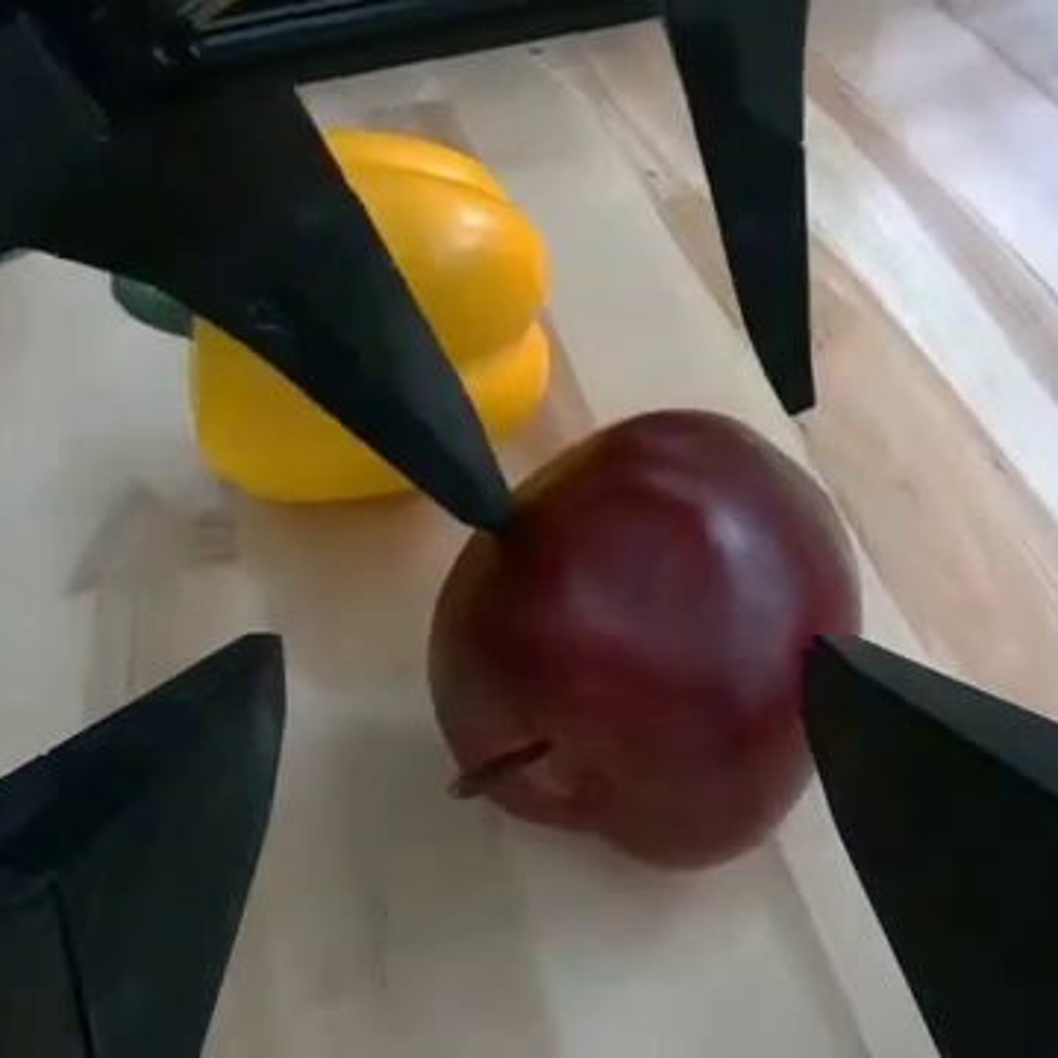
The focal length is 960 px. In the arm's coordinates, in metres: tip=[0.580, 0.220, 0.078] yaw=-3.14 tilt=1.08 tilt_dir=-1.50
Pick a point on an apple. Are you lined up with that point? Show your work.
Apple: pixel (645, 636)
Where the gripper would land, going straight down: (581, 859)
Offset right in the picture ≈ 0.011 m
Offset up in the picture ≈ 0.017 m
Picture right, in the arm's axes = (cos(yaw), sin(yaw)) = (cos(-3.14), sin(-3.14)) = (-1.000, -0.002)
Picture up, in the arm's axes = (-sin(yaw), cos(yaw)) = (0.002, -1.000)
Move = offset right × picture right + offset up × picture up = 0.011 × (-1.000, -0.002) + 0.017 × (0.002, -1.000) = (-0.011, -0.017) m
Target = tip + move = (0.580, 0.220) + (-0.011, -0.017) = (0.569, 0.203) m
Distance to move = √((-0.011)² + (-0.017)²) = 0.02025 m
Lined up (within 0.02 m)? 0.02025 ≥ 0.02, so no
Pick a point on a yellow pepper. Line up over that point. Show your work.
Yellow pepper: pixel (448, 260)
Where the gripper would land, going straight down: (581, 859)
Offset right in the picture ≈ -0.017 m
Offset up in the picture ≈ 0.101 m
Picture right, in the arm's axes = (cos(yaw), sin(yaw)) = (cos(-3.14), sin(-3.14)) = (-1.000, -0.002)
Picture up, in the arm's axes = (-sin(yaw), cos(yaw)) = (0.002, -1.000)
Move = offset right × picture right + offset up × picture up = -0.017 × (-1.000, -0.002) + 0.101 × (0.002, -1.000) = (0.017, -0.101) m
Target = tip + move = (0.580, 0.220) + (0.017, -0.101) = (0.597, 0.119) m
Distance to move = √(0.017² + (-0.101)²) = 0.102 m
Already lined up (within 0.02 m)? 0.102 ≥ 0.02, so no
